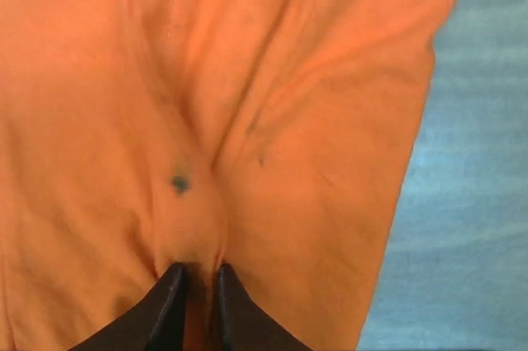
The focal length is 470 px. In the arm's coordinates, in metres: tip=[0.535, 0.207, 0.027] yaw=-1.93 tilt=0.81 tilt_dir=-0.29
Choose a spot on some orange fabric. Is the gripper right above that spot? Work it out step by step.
Orange fabric: at (79, 110)
Going straight down, the gripper lands at: (199, 275)
Offset right in the image ~ -0.038 m
Offset up in the image ~ 0.053 m
Image right, in the arm's axes = (cos(yaw), sin(yaw)) = (cos(-1.93), sin(-1.93)) = (-0.352, -0.936)
Image up, in the arm's axes = (-sin(yaw), cos(yaw)) = (0.936, -0.352)
Move = offset right * image right + offset up * image up = -0.038 * (-0.352, -0.936) + 0.053 * (0.936, -0.352) = (0.063, 0.017) m
Target = tip + move = (0.535, 0.207) + (0.063, 0.017) = (0.598, 0.224) m
Distance to move = sqrt(0.063**2 + 0.017**2) = 0.065 m
Lined up (within 0.02 m)? 0.065 >= 0.02, so no
